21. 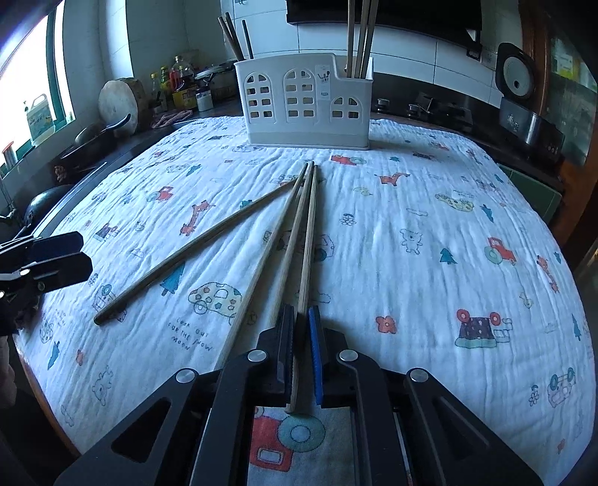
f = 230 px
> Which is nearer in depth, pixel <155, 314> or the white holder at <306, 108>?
Pixel <155, 314> is closest.
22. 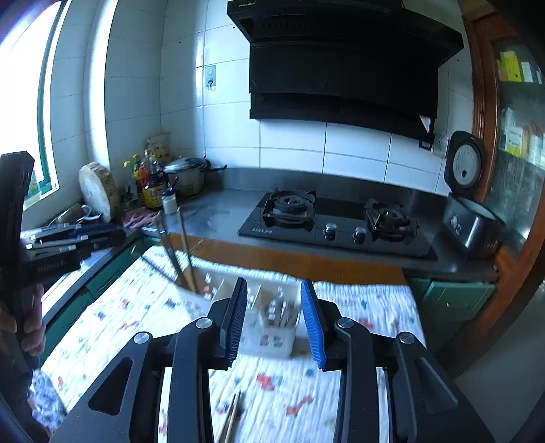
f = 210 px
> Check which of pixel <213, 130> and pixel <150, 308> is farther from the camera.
Pixel <213, 130>, it's more distant.
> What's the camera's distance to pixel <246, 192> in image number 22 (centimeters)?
109.3 centimeters, roughly.
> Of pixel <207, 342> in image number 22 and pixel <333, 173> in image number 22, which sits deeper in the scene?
That would be pixel <333, 173> in image number 22.
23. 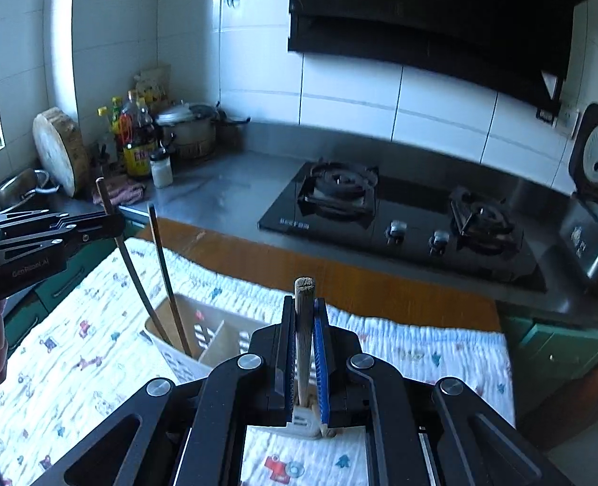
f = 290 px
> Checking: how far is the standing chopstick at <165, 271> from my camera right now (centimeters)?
About 27.7 centimeters from the camera.
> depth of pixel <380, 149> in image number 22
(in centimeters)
87.5 centimeters from the camera.
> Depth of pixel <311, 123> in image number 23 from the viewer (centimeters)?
It's 97.0 centimeters away.
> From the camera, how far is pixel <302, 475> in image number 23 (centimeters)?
25.6 centimeters.
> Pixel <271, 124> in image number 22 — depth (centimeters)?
Estimated at 95.4 centimeters.
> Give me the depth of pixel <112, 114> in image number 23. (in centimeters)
Maybe 79.2 centimeters.
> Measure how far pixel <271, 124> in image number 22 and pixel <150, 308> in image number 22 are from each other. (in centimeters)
~94.3 centimeters
